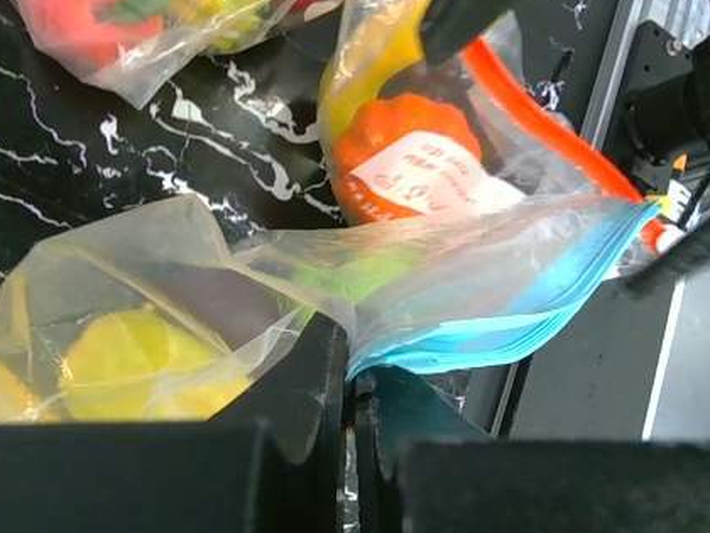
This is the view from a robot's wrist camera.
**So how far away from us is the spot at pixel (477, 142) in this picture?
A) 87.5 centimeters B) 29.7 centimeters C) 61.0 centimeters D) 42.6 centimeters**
B

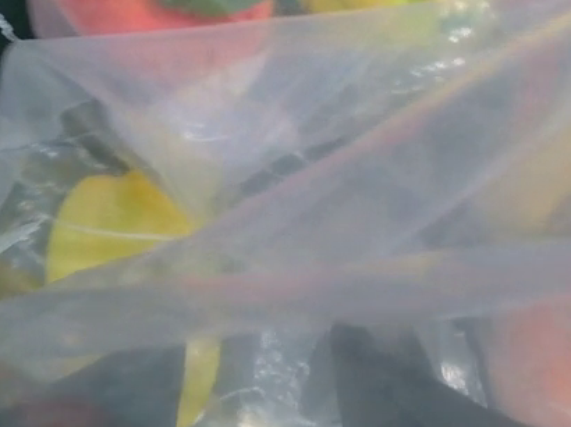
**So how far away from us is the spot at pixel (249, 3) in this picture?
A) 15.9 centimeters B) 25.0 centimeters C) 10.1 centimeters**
A

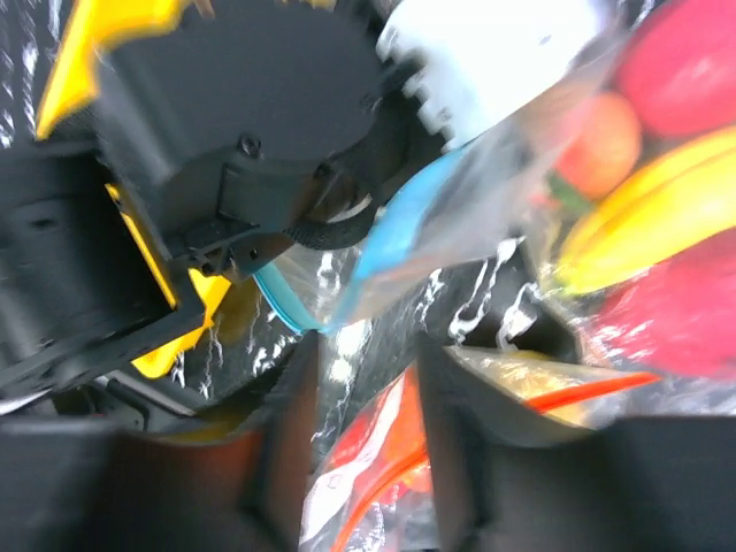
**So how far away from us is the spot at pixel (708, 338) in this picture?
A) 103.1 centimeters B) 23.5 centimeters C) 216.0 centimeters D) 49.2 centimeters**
B

